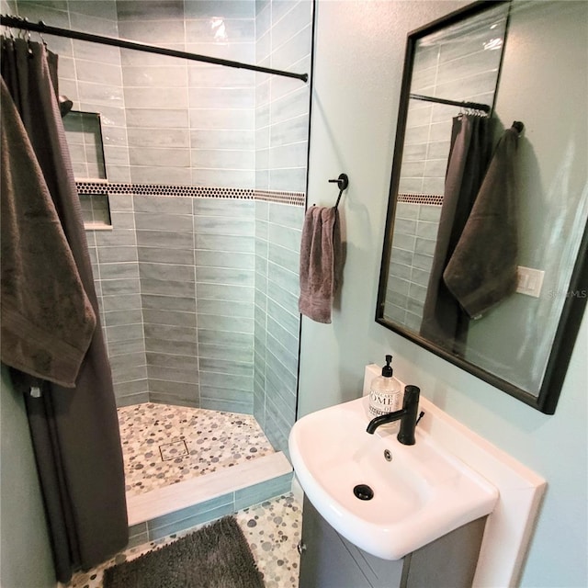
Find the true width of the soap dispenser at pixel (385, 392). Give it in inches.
3.2 in
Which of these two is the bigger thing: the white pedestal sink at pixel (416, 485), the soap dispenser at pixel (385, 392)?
The white pedestal sink
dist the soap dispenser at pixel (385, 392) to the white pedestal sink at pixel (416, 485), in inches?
8.5 in
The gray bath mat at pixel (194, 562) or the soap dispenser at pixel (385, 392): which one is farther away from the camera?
The gray bath mat
